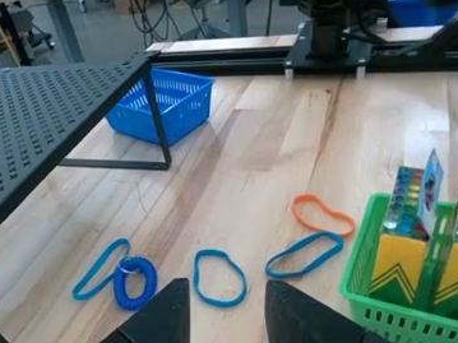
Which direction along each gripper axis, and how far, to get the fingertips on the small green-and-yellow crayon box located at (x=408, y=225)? Right: 11.6 cm, down: 2.4 cm, forward: 13.1 cm.
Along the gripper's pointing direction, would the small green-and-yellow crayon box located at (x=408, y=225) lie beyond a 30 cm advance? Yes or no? No.
